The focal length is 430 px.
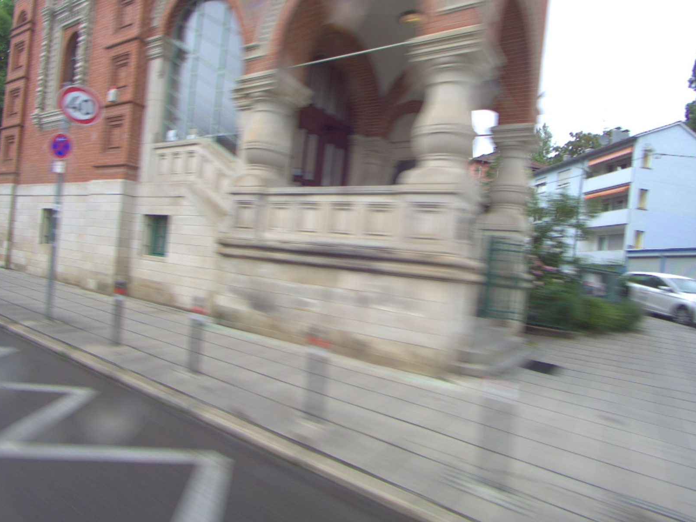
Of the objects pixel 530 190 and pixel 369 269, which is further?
pixel 530 190

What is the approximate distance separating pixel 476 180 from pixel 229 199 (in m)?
4.54

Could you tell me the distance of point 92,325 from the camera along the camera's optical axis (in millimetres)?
7198

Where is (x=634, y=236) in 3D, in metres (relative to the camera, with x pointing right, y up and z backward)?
(19.62, 1.63, -28.64)

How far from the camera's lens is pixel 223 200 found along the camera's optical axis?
8.95 meters

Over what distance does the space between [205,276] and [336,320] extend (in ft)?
12.0

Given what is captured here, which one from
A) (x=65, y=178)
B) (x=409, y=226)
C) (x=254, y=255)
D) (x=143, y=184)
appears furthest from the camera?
(x=65, y=178)

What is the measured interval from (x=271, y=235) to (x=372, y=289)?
7.61 feet

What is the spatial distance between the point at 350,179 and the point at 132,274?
5.67 m

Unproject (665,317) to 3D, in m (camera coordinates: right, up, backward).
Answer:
(10.93, -1.88, -14.27)

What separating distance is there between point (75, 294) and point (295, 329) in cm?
637

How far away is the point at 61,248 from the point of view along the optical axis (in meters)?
12.1

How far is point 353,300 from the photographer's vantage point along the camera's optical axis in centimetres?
642

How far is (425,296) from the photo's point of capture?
18.9ft

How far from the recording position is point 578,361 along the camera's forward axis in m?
7.63

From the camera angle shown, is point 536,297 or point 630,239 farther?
point 630,239

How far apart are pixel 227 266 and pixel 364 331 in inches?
125

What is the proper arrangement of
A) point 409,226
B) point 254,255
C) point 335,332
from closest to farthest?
1. point 409,226
2. point 335,332
3. point 254,255

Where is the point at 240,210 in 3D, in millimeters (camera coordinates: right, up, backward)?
(-1994, 897, -8096)

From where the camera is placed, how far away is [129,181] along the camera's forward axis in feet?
34.3

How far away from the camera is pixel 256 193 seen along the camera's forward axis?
304 inches

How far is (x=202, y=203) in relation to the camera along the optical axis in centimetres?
908

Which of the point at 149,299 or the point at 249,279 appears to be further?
the point at 149,299
